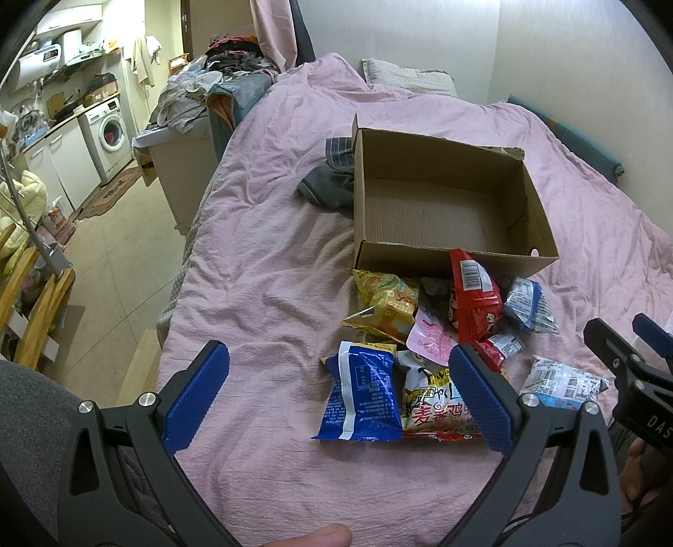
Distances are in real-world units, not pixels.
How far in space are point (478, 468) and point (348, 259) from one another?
0.294m

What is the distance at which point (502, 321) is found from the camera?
0.264 m

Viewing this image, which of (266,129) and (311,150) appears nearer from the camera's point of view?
(266,129)

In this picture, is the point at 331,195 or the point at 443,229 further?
the point at 331,195

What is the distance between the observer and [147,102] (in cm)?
177.1

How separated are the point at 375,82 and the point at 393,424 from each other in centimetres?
162.1

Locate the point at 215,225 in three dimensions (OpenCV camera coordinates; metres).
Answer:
(-0.192, -0.070, 0.370)

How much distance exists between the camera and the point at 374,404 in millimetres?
175

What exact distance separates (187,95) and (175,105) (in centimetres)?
5.3

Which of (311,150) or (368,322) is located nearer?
(368,322)

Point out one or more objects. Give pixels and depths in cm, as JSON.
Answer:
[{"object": "white-and-red snack bag", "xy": [438, 406], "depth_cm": 17.1}]

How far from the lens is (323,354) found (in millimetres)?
251

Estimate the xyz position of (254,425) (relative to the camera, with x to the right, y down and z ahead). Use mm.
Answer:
(-76, 140, 195)

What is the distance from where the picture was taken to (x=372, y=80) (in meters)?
1.233

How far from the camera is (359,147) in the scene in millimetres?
300

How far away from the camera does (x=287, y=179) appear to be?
0.479m

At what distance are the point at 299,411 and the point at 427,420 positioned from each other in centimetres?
11.5

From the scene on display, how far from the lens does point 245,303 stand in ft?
0.909
